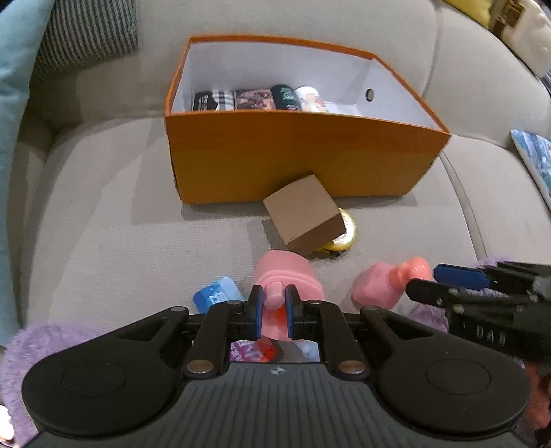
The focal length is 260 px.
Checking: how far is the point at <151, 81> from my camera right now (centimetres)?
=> Looks like 31.6 cm.
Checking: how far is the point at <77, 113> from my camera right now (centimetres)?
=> Looks like 31.2 cm.
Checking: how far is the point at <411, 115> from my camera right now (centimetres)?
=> Looks like 28.7 cm.
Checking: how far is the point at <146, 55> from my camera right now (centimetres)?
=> Looks like 28.5 cm.
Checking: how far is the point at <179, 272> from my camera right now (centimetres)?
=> Looks like 24.3 cm.
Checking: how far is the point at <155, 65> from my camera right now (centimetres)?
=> Looks like 30.0 cm.
